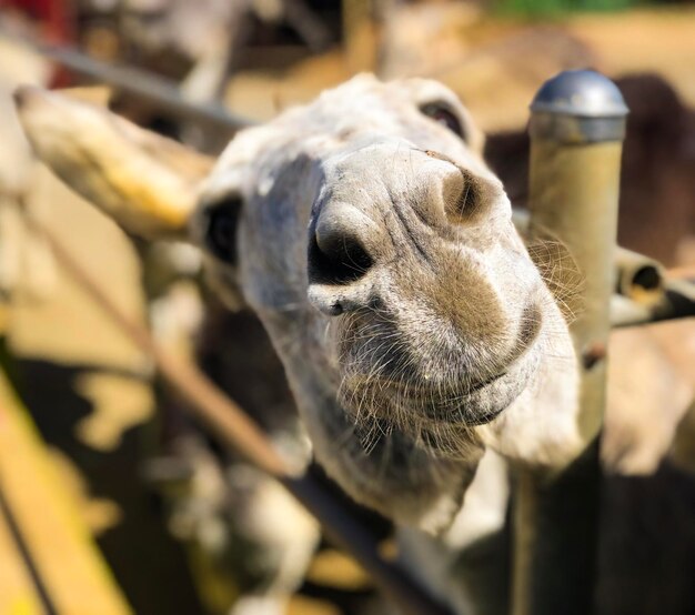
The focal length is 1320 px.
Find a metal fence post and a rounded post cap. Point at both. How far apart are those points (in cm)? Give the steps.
Metal fence post: at (587, 239), depth ~ 95.2 cm
Rounded post cap: at (580, 96), depth ~ 91.8 cm
Difference across the image ~ 9.9 cm
Depth difference = 95.2 - 91.8 = 3.4 cm
Total distance = sqrt(difference across the image**2 + depth difference**2) = sqrt(9.9**2 + 3.4**2) = 10.5 cm
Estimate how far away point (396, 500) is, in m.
1.082
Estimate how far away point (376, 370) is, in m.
0.855
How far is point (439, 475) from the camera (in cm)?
106.0
